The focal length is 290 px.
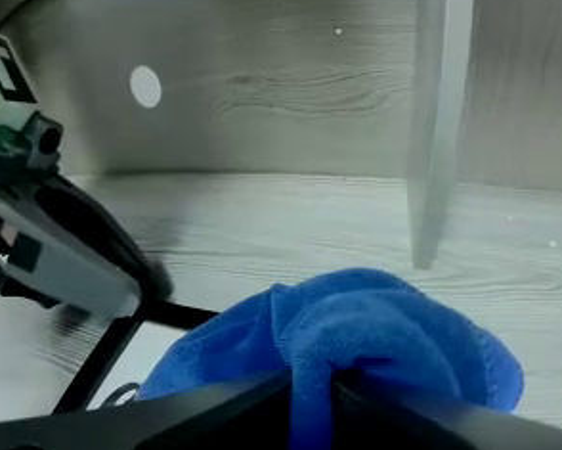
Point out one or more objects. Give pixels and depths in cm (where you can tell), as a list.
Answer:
- cloth (354,324)
- white round sticker (148,85): 31.1 cm

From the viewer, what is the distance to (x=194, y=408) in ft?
0.232

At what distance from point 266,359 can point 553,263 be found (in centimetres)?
20.7

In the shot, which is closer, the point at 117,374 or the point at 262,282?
the point at 117,374

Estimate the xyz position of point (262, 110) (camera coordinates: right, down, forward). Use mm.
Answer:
(-20, -118, 287)

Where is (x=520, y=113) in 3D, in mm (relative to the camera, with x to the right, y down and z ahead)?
(216, -102, 200)

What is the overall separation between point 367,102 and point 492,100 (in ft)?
0.377

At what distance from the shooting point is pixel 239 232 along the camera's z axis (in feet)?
0.799

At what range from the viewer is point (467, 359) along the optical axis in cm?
8.9

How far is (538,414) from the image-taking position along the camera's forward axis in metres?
0.089

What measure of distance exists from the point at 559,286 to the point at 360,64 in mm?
235

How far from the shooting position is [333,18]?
0.211 m

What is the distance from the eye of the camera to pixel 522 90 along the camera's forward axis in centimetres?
18.8

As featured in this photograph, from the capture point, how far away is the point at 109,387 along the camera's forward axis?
134 mm

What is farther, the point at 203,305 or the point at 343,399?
the point at 203,305

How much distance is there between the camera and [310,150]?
0.297 meters

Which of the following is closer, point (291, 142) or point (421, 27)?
point (421, 27)

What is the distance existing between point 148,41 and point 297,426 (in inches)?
14.29
